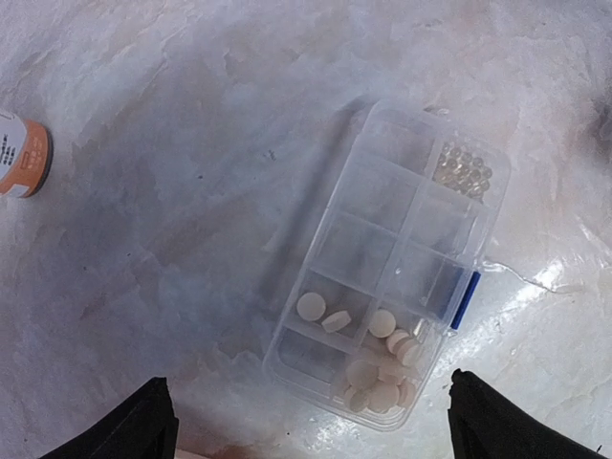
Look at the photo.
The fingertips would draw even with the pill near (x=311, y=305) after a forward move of 5.7 centimetres.
